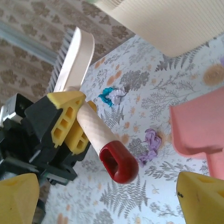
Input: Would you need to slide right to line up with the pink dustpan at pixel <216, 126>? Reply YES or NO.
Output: YES
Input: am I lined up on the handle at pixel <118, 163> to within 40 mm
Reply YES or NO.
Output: YES
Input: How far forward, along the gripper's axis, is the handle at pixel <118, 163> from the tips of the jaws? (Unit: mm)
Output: 39
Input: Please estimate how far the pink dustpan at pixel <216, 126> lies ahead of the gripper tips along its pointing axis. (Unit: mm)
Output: 200
